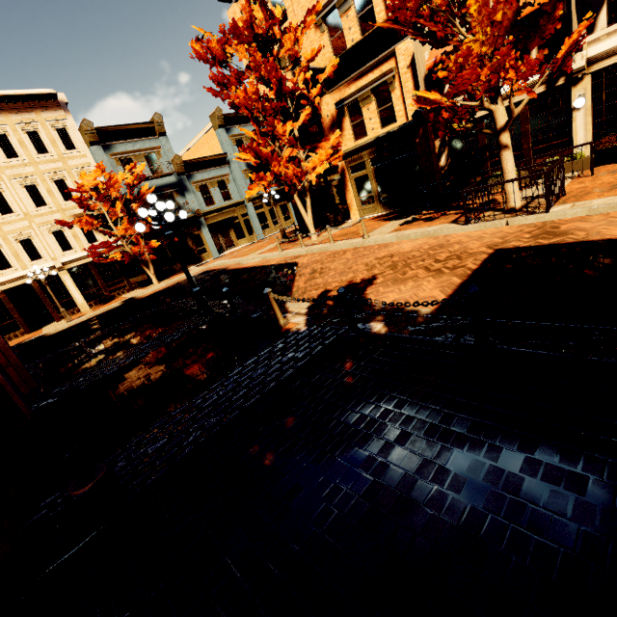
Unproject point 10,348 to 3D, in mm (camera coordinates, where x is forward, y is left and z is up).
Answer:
(8023, 7760, -1041)

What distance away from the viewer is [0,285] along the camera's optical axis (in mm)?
18875

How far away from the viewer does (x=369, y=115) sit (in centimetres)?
1616

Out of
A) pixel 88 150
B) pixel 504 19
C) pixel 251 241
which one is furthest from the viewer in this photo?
pixel 251 241

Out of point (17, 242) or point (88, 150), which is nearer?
point (17, 242)

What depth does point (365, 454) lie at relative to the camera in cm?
288

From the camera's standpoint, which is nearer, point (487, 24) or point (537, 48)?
point (487, 24)

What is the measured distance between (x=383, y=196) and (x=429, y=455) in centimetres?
1725

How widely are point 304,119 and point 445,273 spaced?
12.2m

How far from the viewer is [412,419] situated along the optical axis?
308 cm

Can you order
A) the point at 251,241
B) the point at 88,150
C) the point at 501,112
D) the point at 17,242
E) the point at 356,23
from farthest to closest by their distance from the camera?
the point at 251,241, the point at 88,150, the point at 17,242, the point at 356,23, the point at 501,112

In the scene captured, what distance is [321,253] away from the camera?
13.7 m

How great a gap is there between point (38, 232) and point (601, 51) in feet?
95.0

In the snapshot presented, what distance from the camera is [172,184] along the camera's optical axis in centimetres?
2489

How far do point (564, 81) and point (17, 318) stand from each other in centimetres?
3006

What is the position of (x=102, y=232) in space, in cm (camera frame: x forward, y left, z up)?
(2103, 1403, 516)

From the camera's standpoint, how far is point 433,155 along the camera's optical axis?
48.1ft

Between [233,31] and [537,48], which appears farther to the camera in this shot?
[233,31]

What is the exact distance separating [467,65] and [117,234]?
2134 centimetres

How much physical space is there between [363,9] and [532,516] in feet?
64.0

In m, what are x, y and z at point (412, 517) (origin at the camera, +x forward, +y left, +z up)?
(2.25, -0.75, -1.52)

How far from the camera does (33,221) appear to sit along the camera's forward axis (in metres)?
19.8

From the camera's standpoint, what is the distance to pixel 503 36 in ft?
22.8
